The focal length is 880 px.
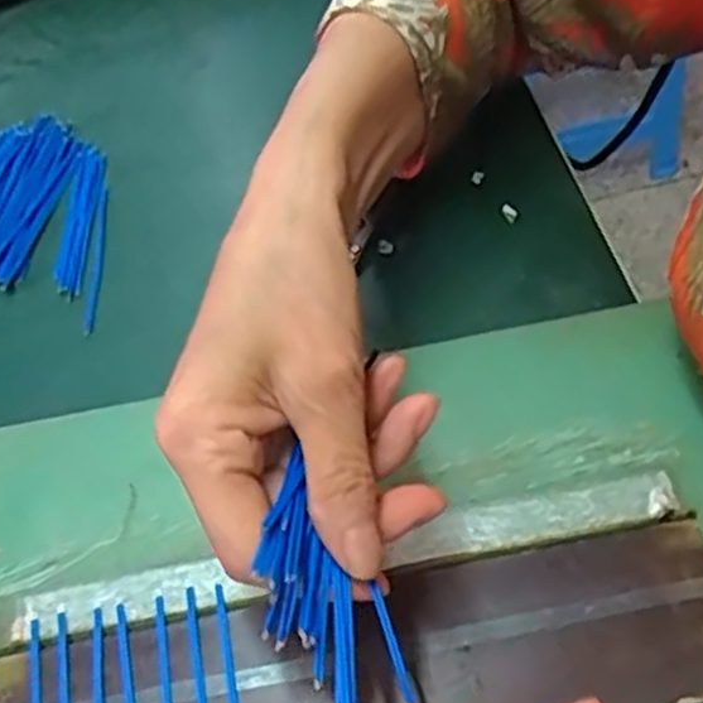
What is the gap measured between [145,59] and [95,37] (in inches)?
1.59

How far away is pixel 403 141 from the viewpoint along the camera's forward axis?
0.360 meters

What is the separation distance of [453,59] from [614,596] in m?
0.223

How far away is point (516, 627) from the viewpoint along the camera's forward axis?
31.0cm

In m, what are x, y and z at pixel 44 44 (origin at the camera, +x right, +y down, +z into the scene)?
(-0.184, -0.183, 0.544)

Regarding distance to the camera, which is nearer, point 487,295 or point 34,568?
point 34,568

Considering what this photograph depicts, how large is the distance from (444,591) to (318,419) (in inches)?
4.26

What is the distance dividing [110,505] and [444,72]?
0.223 metres

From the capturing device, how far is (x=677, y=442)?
343 millimetres

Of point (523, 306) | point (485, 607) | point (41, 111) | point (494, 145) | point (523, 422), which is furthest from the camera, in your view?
point (41, 111)

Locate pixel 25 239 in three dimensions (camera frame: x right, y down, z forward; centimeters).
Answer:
(-16.3, -5.6, 45.0)

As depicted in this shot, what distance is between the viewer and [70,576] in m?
0.340

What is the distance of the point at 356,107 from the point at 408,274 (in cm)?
12.4

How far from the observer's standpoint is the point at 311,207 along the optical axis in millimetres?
270

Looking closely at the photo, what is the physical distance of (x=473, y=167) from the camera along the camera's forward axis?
44.4 cm

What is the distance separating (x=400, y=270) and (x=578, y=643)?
195mm

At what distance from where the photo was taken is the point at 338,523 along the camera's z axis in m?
0.251

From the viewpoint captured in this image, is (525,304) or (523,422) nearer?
(523,422)

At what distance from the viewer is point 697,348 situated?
312mm

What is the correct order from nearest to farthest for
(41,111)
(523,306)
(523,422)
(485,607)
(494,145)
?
(485,607)
(523,422)
(523,306)
(494,145)
(41,111)

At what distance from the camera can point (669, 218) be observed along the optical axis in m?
1.367

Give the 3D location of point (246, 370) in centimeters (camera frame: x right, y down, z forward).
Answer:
(-3.0, 0.6, 25.3)

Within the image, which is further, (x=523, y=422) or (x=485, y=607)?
(x=523, y=422)
